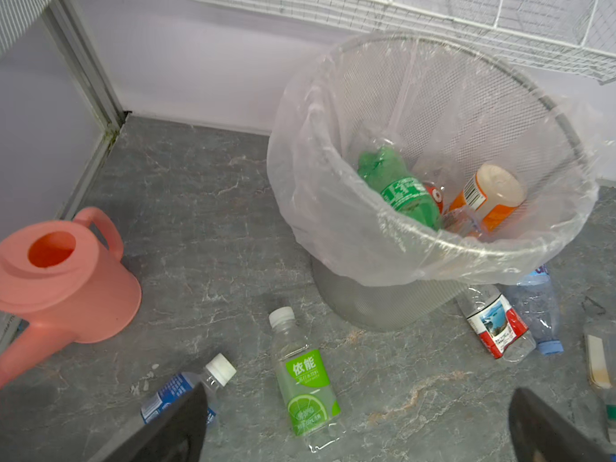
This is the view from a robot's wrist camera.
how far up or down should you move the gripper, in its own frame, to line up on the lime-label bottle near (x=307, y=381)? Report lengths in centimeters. Shift 21.0 centimetres down.
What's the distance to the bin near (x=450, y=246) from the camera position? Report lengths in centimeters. Looks like 20.6 centimetres.
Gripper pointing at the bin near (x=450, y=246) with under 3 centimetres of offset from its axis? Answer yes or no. No
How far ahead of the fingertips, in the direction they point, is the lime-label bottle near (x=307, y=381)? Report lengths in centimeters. About 18.0 centimetres.
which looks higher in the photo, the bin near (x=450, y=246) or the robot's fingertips In the photo, the bin near (x=450, y=246) appears higher than the robot's fingertips.
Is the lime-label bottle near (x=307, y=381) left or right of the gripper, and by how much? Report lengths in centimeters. That's 4.7 centimetres to the left.
